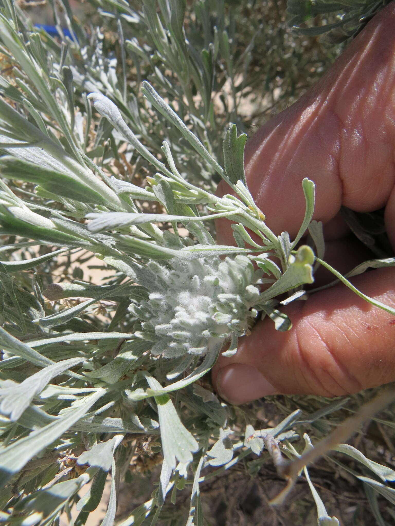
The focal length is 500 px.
Looking at this picture, how long is the silvery-green leaf at [139, 219], in cm? Round it.
3
